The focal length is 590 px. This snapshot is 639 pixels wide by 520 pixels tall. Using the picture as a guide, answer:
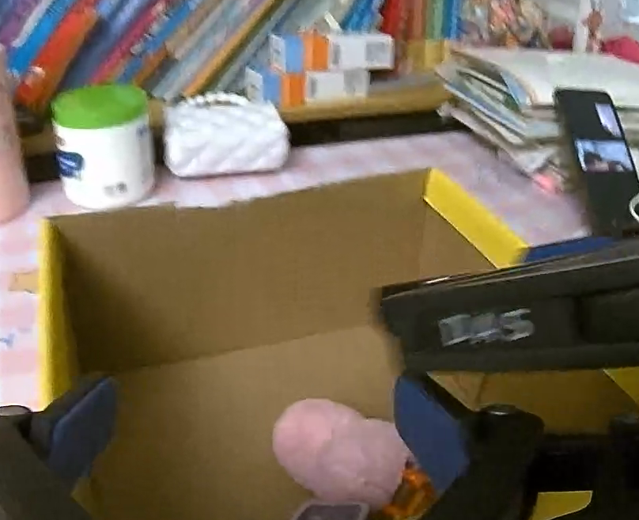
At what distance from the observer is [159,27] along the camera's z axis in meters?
0.644

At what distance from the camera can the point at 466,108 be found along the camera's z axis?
2.426 ft

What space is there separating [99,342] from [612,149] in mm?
520

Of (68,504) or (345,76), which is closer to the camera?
(68,504)

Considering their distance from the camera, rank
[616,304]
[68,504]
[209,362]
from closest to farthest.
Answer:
[68,504] < [616,304] < [209,362]

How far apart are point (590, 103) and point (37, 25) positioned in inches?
24.41

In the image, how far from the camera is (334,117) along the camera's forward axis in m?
0.724

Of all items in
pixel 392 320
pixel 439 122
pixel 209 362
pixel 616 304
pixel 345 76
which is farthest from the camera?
pixel 439 122

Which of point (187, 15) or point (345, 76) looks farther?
point (345, 76)

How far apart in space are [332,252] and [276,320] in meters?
0.059

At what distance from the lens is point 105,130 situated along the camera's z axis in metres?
0.502

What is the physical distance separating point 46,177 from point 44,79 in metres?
0.120

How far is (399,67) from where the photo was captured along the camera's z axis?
0.806 metres

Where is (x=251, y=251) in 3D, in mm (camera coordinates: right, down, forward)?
(-41, -5, 355)

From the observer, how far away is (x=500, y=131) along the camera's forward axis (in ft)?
2.142

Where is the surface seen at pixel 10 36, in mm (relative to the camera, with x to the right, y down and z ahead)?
(-348, -255, 572)

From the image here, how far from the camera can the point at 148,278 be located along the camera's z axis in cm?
33.7

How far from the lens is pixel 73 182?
52.9 centimetres

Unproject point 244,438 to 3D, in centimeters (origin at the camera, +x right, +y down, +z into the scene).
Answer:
(-4.2, 10.5, 33.5)

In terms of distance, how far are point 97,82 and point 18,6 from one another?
13.4 centimetres

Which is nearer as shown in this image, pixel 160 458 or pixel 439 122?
pixel 160 458

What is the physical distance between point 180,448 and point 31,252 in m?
0.260

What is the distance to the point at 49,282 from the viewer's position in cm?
25.1
